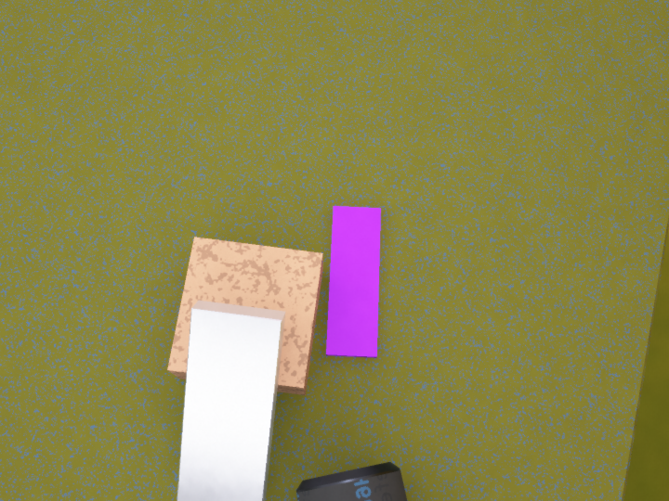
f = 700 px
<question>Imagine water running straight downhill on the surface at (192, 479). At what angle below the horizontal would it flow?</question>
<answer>Roughly 31°</answer>
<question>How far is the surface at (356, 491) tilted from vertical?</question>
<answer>Roughly 86°</answer>
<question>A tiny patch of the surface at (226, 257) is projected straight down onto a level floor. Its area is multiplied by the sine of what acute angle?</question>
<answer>Roughly 90°</answer>
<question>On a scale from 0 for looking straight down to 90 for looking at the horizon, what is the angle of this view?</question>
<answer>Roughly 18°</answer>
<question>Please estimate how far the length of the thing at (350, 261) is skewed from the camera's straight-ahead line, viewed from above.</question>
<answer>Roughly 0°</answer>
